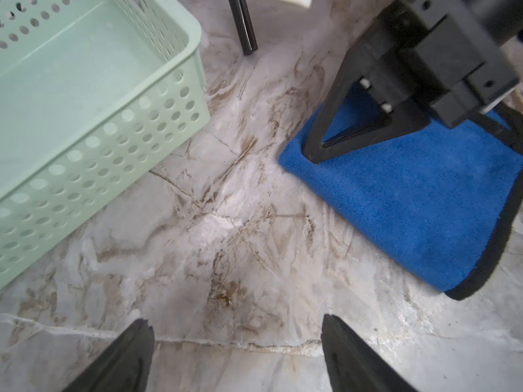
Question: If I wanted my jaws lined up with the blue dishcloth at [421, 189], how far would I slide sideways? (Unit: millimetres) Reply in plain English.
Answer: I need to move sideways to line up with the blue dishcloth at [421, 189], and the move is 143 mm right.

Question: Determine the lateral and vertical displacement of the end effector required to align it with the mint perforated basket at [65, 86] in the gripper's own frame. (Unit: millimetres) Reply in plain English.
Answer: The sideways and vertical offset from the gripper's axis to the mint perforated basket at [65, 86] is 198 mm left and 85 mm up.

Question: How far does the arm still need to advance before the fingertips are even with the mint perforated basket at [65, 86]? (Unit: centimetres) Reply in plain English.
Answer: Ignoring sideways offset, the mint perforated basket at [65, 86] is ahead of the fingertips along the approach axis by 21.9 cm.

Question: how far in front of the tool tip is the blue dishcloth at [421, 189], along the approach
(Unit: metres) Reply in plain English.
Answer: Only counting the approach direction, the blue dishcloth at [421, 189] is forward of the fingertip plane by 0.094 m.

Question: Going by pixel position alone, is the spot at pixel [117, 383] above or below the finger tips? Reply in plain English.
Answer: In the camera image, the spot at pixel [117, 383] is below the finger tips.

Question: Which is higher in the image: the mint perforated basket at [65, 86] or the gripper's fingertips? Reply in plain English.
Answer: The mint perforated basket at [65, 86] is higher in the image.

